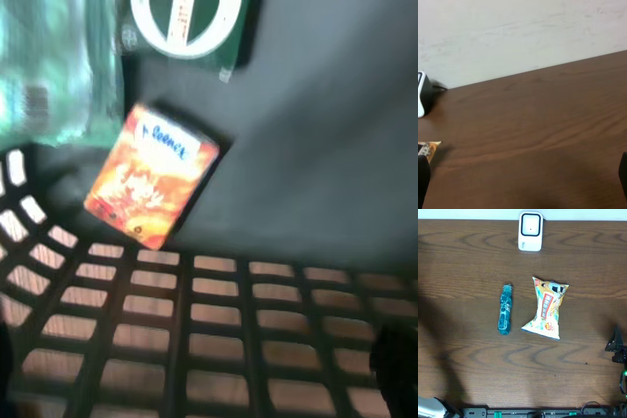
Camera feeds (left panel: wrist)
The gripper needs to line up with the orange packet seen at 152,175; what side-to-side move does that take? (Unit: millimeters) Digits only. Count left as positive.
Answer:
20
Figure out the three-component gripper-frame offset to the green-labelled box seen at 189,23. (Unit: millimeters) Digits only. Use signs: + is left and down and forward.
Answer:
(-1, -73, 143)
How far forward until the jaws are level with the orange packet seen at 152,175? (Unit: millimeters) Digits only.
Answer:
132
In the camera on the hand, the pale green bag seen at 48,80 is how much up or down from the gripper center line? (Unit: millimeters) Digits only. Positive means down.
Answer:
-48
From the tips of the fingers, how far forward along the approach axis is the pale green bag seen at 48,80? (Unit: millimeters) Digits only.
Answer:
124
